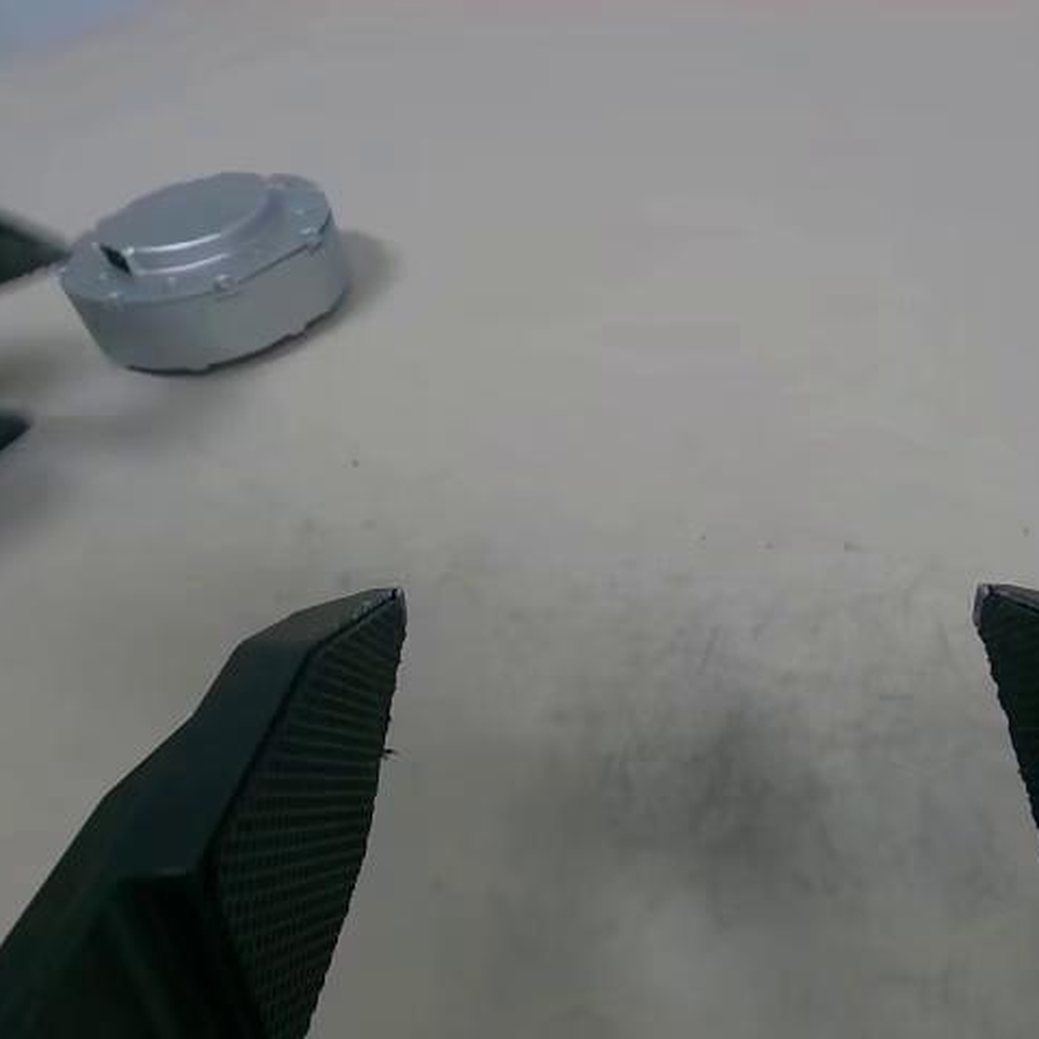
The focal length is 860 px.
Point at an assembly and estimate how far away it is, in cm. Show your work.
Pixel: (208, 267)
Edges: (79, 314), (336, 228)
Size in the image = sqrt((336 - 79)^2 + (314 - 228)^2) = 271 px
Physical size: about 7.9 cm
Distance from the camera = focal length * physical size / size in the image = 860 * 7.9 / 271 = 25.1 cm
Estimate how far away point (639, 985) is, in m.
0.125
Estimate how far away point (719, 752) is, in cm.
15.0
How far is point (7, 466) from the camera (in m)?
0.234
